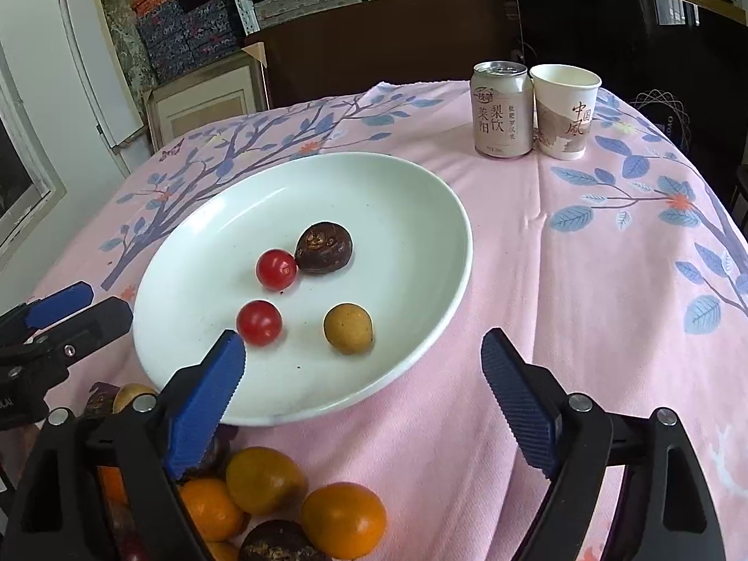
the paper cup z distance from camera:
240 millimetres
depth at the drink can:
275 millimetres
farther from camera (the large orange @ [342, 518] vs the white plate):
the white plate
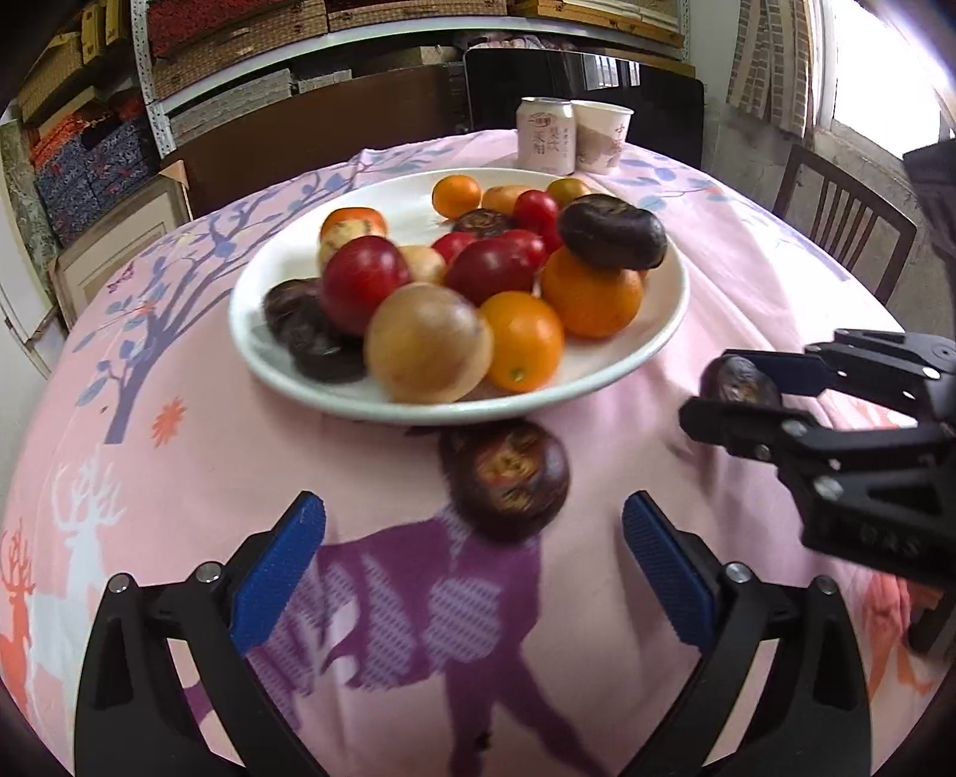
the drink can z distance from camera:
292 millimetres
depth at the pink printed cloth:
96 millimetres
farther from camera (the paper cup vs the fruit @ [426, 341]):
the paper cup
